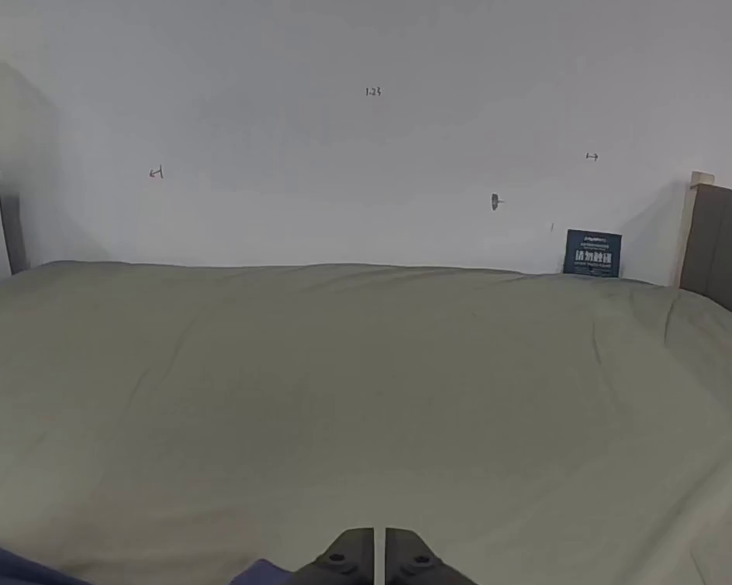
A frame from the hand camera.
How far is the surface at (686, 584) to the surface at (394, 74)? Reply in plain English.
A string stretched from the surface at (686, 584) to the surface at (394, 74) would measure 46.6 inches.

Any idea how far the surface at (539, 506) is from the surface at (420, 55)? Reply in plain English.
Going straight from the surface at (539, 506) to the surface at (420, 55) covers 42.8 inches.

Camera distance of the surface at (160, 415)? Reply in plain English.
The surface at (160, 415) is at a depth of 18.8 inches.

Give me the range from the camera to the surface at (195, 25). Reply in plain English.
Looking through the camera, the surface at (195, 25) is about 42.1 inches away.

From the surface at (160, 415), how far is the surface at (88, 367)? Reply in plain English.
Going straight from the surface at (160, 415) to the surface at (88, 367) covers 8.5 inches.

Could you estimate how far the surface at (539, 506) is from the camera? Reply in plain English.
The depth at the surface at (539, 506) is 13.8 inches.

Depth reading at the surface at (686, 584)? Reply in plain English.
The distance from the camera to the surface at (686, 584) is 9.6 inches.

